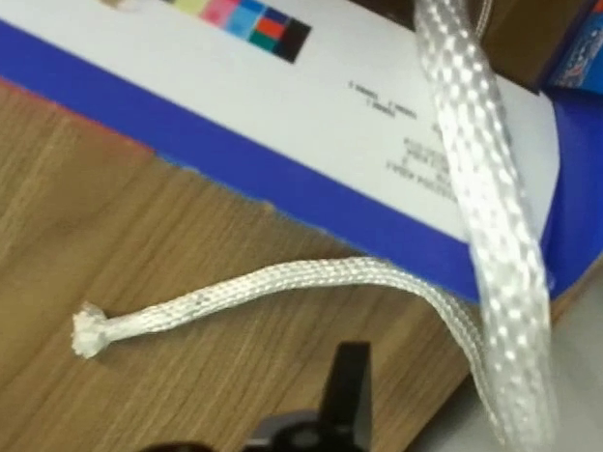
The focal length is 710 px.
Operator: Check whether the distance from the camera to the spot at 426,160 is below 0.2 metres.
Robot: yes
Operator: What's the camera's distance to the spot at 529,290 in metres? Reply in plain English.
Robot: About 0.130 metres.
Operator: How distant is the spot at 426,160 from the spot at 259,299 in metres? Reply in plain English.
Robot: Around 0.254 metres, point to point.
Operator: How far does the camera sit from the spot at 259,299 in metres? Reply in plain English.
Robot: Maybe 0.392 metres.
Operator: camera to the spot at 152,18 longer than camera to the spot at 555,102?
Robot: no
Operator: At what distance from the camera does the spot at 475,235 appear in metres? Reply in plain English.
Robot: Somewhere near 0.136 metres.
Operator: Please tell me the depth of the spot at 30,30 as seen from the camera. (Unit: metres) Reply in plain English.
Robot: The camera is 0.135 metres from the spot at 30,30.
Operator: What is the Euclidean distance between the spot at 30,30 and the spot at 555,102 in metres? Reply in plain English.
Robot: They're about 0.117 metres apart.
